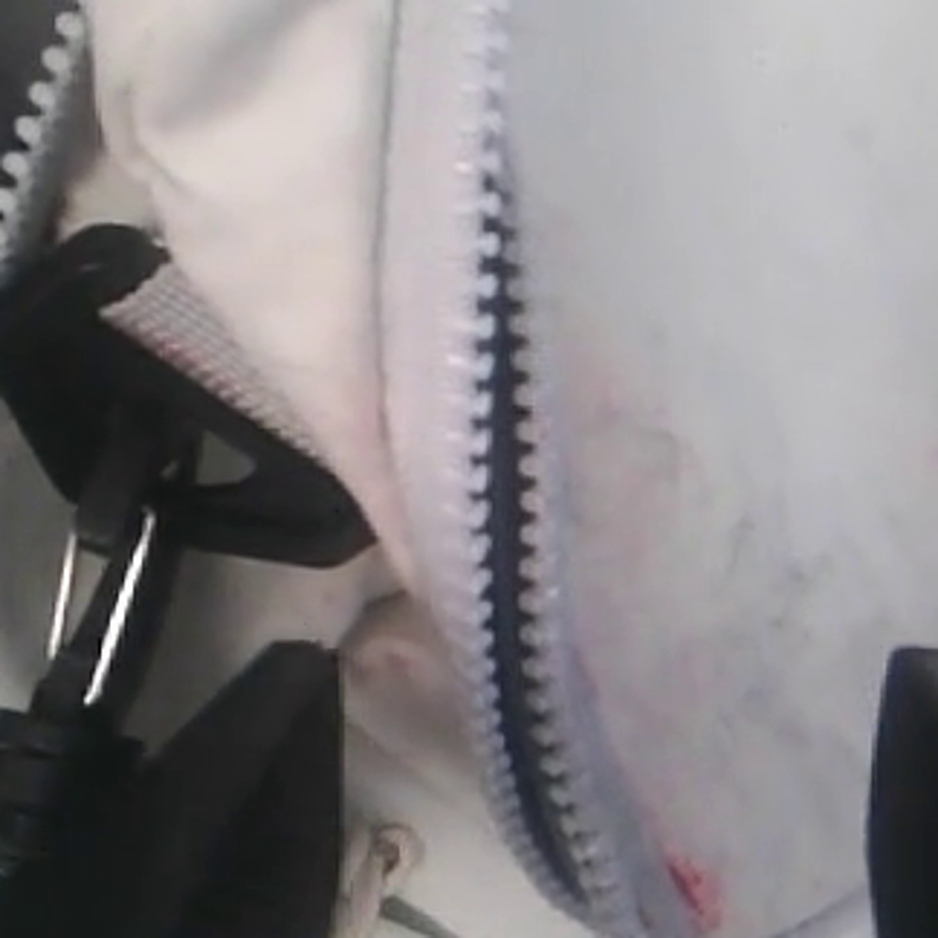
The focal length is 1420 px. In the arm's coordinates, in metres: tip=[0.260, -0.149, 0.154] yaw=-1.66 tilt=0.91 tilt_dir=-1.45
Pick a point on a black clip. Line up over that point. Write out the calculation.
Black clip: pixel (180, 406)
Where the gripper would land: (489, 681)
Offset right in the picture ≈ -0.010 m
Offset up in the picture ≈ 0.023 m
Picture right, in the arm's axes = (cos(yaw), sin(yaw)) = (cos(-1.66), sin(-1.66)) = (-0.089, -0.996)
Picture up, in the arm's axes = (-sin(yaw), cos(yaw)) = (0.996, -0.089)
Move = offset right * picture right + offset up * picture up = -0.010 * (-0.089, -0.996) + 0.023 * (0.996, -0.089) = (0.024, 0.008) m
Target = tip + move = (0.260, -0.149) + (0.024, 0.008) = (0.284, -0.141) m
Distance to move = sqrt(0.024^2 + 0.008^2) = 0.025 m
Lined up before moving (within 0.02 m)? 0.025 >= 0.02, so no
